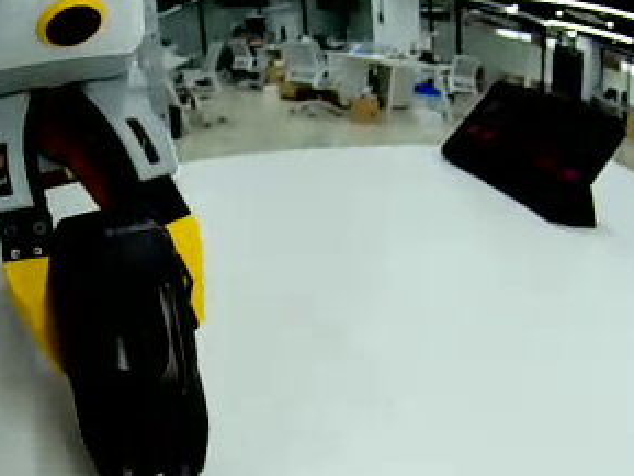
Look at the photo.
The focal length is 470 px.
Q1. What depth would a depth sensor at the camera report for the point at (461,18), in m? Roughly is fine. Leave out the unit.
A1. 5.5

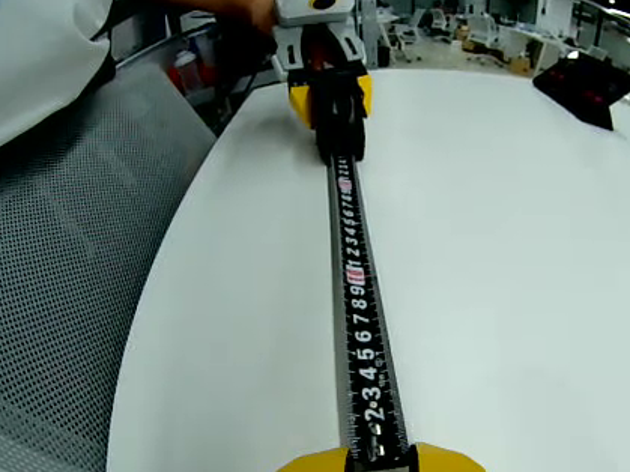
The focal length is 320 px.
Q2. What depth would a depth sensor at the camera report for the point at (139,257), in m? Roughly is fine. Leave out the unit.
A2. 0.3

